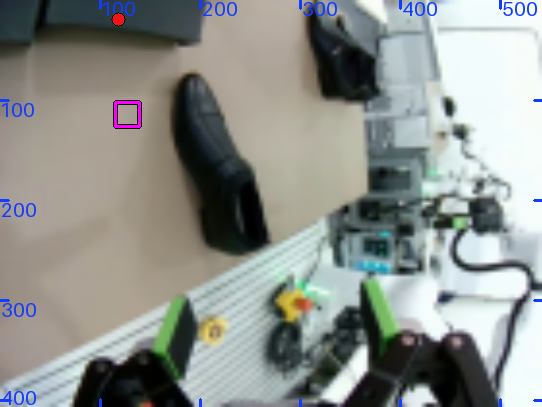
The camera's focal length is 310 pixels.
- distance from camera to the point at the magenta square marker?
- Approximately 0.358 metres
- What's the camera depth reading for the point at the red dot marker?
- Approximately 0.268 metres
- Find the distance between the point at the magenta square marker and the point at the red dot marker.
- Approximately 0.128 metres
